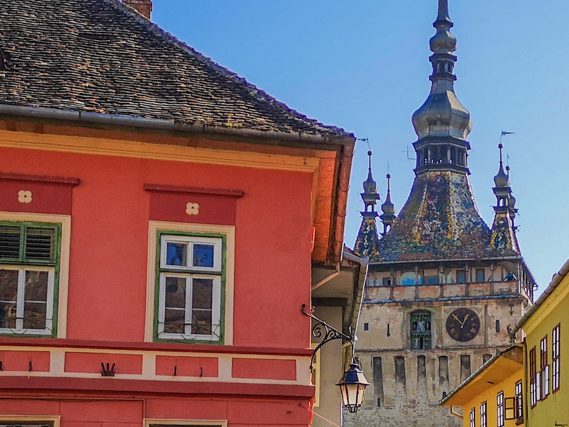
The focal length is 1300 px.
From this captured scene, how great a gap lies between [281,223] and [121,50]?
3.99m

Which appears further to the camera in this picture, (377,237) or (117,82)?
(377,237)

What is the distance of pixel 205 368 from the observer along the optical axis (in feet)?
58.3

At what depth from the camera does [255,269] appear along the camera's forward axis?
1833 centimetres

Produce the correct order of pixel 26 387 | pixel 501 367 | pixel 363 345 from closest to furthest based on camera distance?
pixel 26 387
pixel 501 367
pixel 363 345

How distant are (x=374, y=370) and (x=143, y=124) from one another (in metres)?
52.2

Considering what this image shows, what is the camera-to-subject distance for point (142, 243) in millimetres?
18127

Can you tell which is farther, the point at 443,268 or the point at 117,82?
the point at 443,268

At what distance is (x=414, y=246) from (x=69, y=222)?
57.6 metres

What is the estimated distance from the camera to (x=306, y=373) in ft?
59.2

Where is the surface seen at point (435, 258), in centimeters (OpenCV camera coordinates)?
(850, 251, 7282)

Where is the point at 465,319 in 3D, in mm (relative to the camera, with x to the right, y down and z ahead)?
(9815, 5739, 70010)

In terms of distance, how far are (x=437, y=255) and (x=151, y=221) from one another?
56051 mm

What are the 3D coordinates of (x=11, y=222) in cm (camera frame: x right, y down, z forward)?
(-372, 14, 1798)

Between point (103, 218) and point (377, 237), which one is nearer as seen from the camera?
point (103, 218)

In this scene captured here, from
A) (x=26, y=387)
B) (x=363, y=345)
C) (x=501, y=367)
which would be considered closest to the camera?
(x=26, y=387)

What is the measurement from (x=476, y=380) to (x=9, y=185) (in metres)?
30.8

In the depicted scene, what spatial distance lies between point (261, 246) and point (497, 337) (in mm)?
52592

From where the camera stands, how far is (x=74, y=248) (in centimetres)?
1793

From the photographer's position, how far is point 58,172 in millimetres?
18191

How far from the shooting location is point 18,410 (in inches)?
682

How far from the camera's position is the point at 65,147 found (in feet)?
59.7

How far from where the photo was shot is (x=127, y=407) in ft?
57.5
